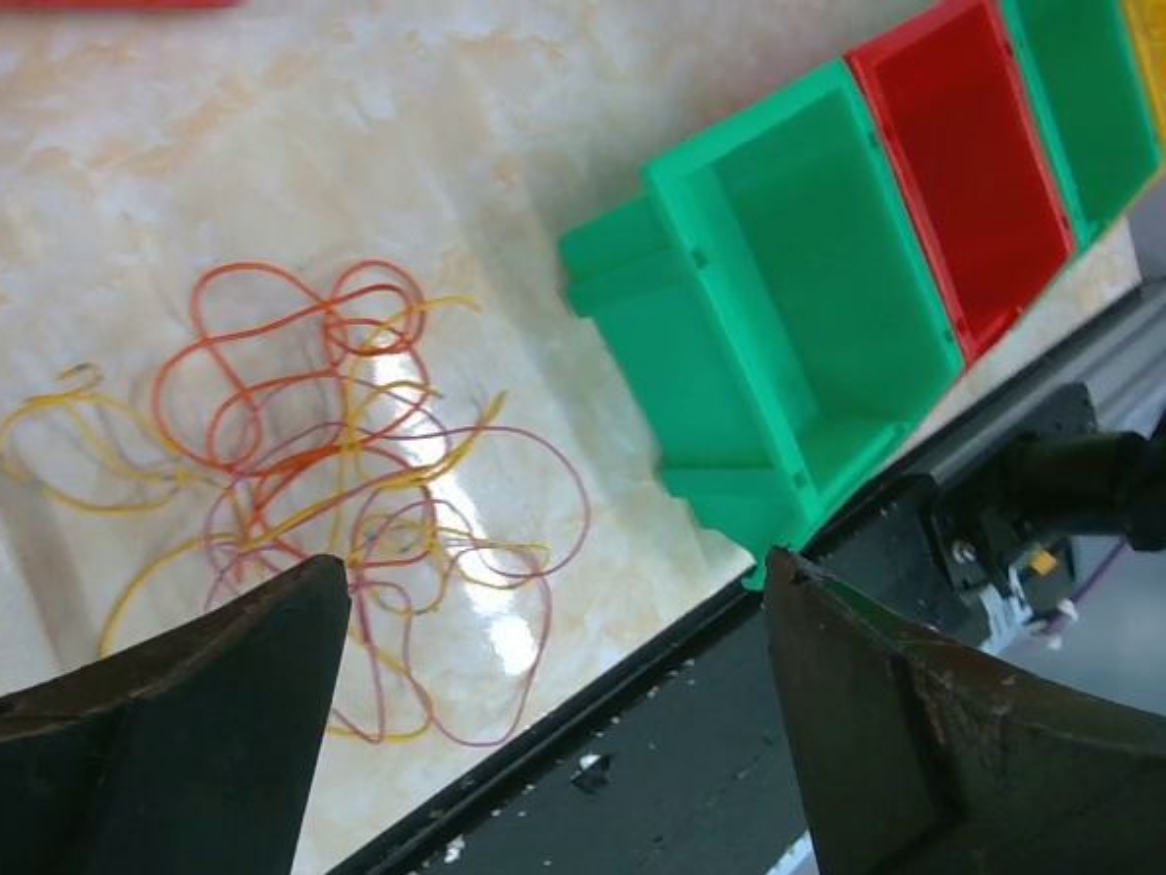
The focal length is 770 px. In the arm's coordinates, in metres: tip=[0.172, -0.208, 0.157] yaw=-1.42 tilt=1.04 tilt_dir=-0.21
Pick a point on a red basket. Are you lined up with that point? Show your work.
Red basket: pixel (940, 79)
Spot straight below the gripper: (347, 552)
Offset right in the image: about 0.279 m
Offset up in the image: about 0.232 m
Image right, in the arm's axes = (cos(yaw), sin(yaw)) = (cos(-1.42), sin(-1.42)) = (0.150, -0.989)
Image up, in the arm's axes = (-sin(yaw), cos(yaw)) = (0.989, 0.150)
Move = offset right * image right + offset up * image up = 0.279 * (0.150, -0.989) + 0.232 * (0.989, 0.150) = (0.271, -0.241) m
New position = tip + move = (0.172, -0.208) + (0.271, -0.241) = (0.443, -0.449) m
Length of the move = sqrt(0.271^2 + (-0.241)^2) = 0.363 m
Lined up (within 0.02 m)? 0.363 >= 0.02, so no
